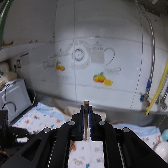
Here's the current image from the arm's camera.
**Distance of the spot at pixel column 113, row 60 from the lens? Answer in cm. Digits only.**
33.3

**Between the spot at pixel column 91, row 100 and the spot at pixel column 28, row 115, how far is it? Answer in cm. Digits only.**
50.1

**What margin of depth does the spot at pixel column 28, row 115 have over the spot at pixel column 107, row 25? Answer in cm. Digits only.**
19.5

**the spot at pixel column 150, row 88 further than 70cm from cam**
no

**Depth reading at the spot at pixel column 54, row 44? Answer in cm. Digits only.**
39.4

**Find the distance between the spot at pixel column 91, row 100 and the camera. Answer in cm. Digits only.**
45.0

**how far is the spot at pixel column 150, row 88 from the spot at pixel column 54, row 44 in real life
Answer in cm. Digits only.**
57.7

**What's the camera depth reading for the spot at pixel column 33, row 35? Answer in cm. Digits only.**
24.6

